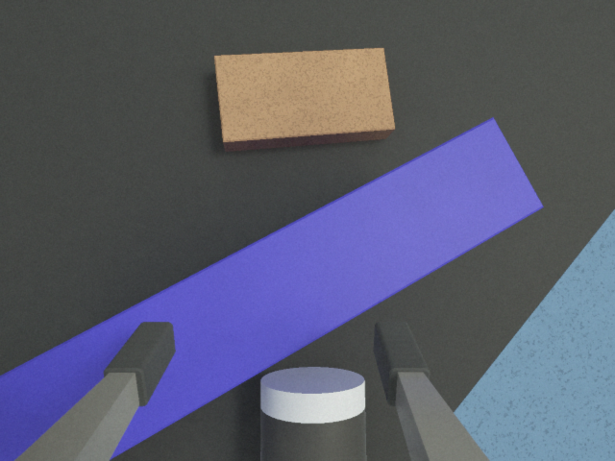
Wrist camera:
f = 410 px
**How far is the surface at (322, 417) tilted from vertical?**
~89°

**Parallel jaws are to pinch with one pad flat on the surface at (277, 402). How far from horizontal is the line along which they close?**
~43°

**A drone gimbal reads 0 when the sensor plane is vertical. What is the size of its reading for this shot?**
~81°

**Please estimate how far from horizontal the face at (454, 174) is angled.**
~0°

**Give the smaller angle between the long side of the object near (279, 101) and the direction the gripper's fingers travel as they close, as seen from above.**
~7°

